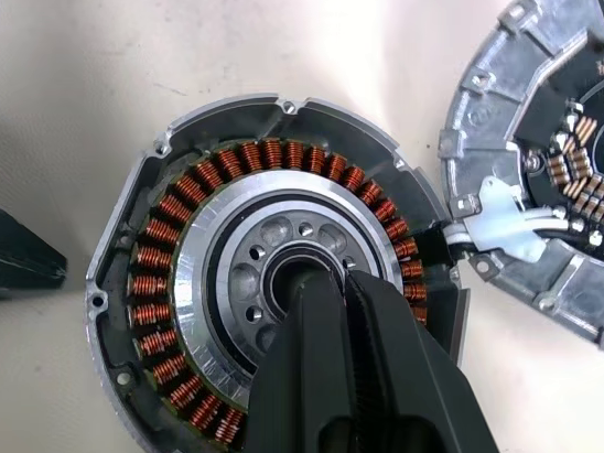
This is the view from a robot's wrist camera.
Operator: More than 0.04m between the camera and the motor housing located at x=273, y=292? Answer in JSON.
Robot: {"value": true}
Operator: Seen from the camera, which is farther off, the spot at pixel x=395, y=216 or the spot at pixel x=196, y=442? Answer in JSON.
Robot: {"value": "spot at pixel x=395, y=216"}
Operator: How far away does the spot at pixel x=247, y=316 sit from the point where this was shot in m? Answer in JSON.
Robot: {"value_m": 0.098}
Operator: What is the depth value of the spot at pixel x=465, y=87 in m? Answer in JSON.
Robot: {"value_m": 0.120}
Operator: camera to the spot at pixel x=216, y=261 distance pls
Report lengths in m. Answer in JSON.
Robot: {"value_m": 0.097}
Operator: Tell me how far it is between the motor housing located at x=273, y=292 and the spot at pixel x=409, y=181. Report lengths in m. Answer in JSON.
Robot: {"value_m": 0.049}
Operator: How far back from the lens is the spot at pixel x=520, y=117 in m? Answer in JSON.
Robot: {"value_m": 0.117}
